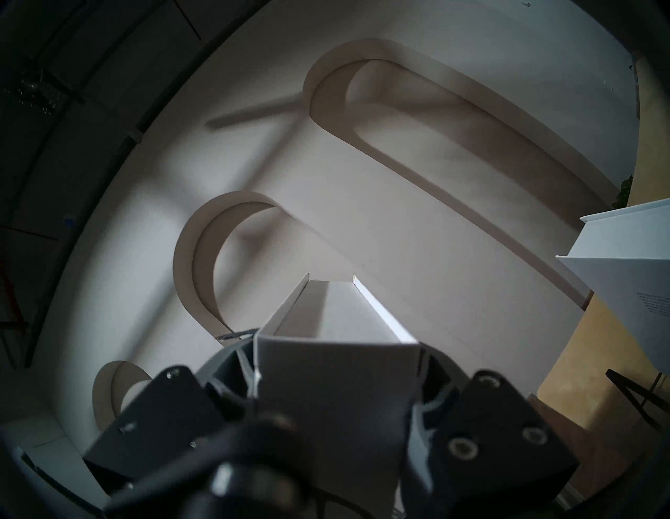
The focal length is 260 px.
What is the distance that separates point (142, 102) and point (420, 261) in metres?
3.855

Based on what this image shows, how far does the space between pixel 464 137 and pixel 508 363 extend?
4.283ft

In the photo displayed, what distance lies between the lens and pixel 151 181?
1530 millimetres

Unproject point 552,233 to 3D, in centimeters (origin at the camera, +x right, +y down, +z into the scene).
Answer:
(130.2, -15.6, 132.5)

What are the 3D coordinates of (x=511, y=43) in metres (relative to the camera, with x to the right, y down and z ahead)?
(1.188, -1.431, 1.294)

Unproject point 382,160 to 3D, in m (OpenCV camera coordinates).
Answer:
(0.311, -0.610, 1.526)

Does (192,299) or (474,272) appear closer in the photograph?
(474,272)

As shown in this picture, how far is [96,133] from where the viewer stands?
2.332 m

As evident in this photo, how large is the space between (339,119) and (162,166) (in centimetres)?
119.9

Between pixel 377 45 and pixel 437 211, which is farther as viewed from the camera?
pixel 377 45

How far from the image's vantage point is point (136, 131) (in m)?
1.529

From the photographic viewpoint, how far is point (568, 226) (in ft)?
4.308

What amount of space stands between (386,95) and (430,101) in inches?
11.33

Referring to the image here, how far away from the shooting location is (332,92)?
63.98 inches

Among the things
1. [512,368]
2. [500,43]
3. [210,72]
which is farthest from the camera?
[210,72]

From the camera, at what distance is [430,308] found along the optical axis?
3.992ft

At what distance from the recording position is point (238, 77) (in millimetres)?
1533

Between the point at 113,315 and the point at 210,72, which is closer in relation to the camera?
the point at 113,315

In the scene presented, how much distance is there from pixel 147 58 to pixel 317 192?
10.865ft

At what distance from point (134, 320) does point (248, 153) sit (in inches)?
48.50

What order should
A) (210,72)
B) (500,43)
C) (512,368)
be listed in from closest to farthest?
(512,368) → (500,43) → (210,72)

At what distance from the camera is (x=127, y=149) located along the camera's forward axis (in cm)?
160.8

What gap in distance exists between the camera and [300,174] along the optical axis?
1.383 meters
